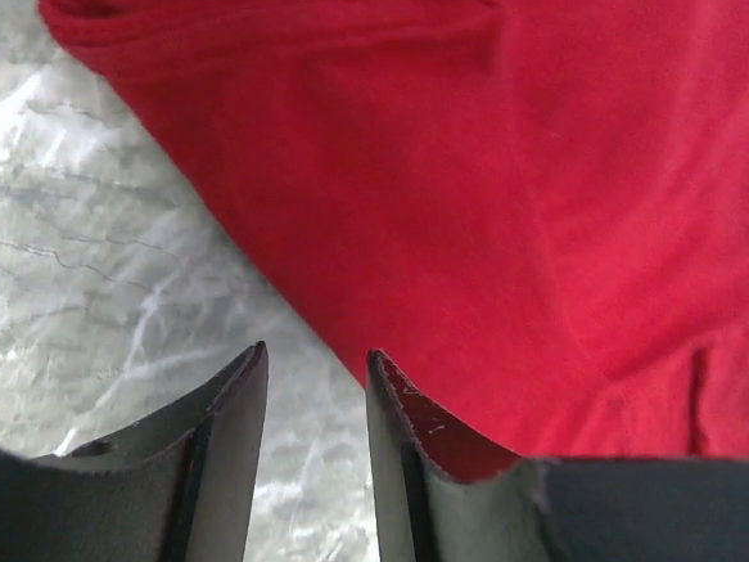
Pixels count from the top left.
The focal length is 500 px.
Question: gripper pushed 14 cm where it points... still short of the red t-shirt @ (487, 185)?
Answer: no

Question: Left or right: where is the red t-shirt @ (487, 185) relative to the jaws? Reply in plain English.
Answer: Right, that's it.

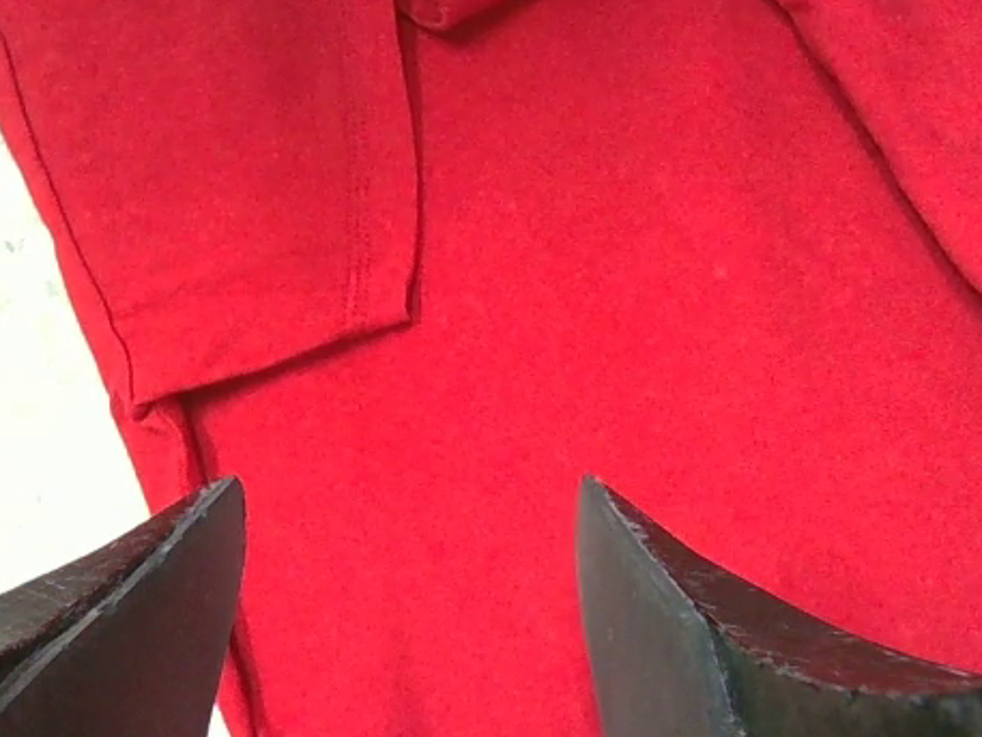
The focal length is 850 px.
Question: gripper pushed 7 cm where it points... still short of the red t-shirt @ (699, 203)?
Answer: yes

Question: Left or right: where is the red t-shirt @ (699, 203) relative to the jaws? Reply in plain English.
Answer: Right, that's it.

